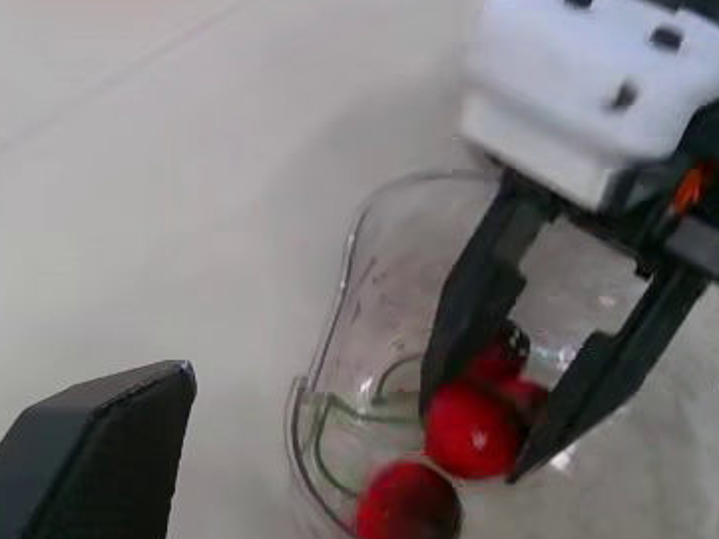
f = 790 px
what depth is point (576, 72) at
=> Point (576, 72) sits about 14.1 cm away.
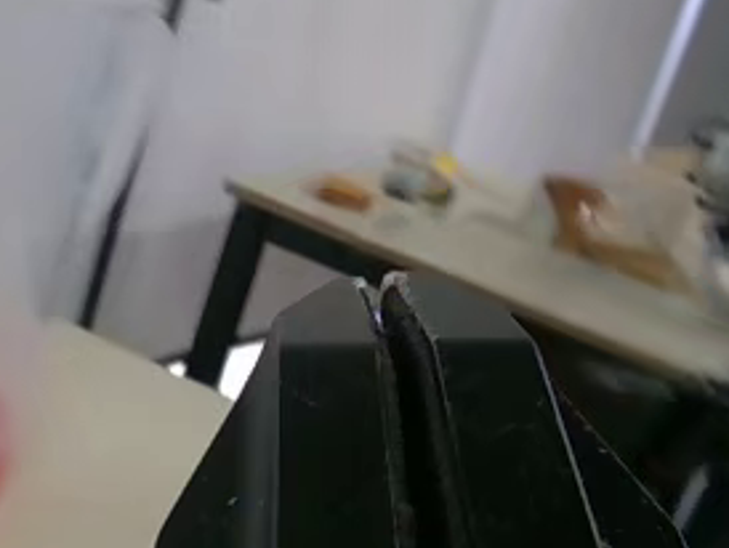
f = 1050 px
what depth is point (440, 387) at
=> Point (440, 387) sits about 7.2 cm away.
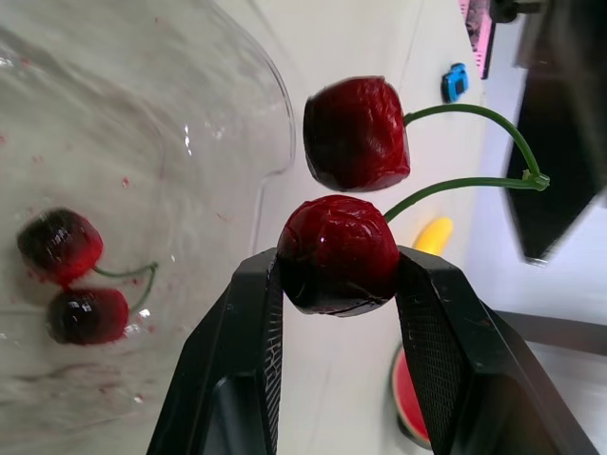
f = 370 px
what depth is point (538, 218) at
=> Point (538, 218) sits about 10.5 cm away.
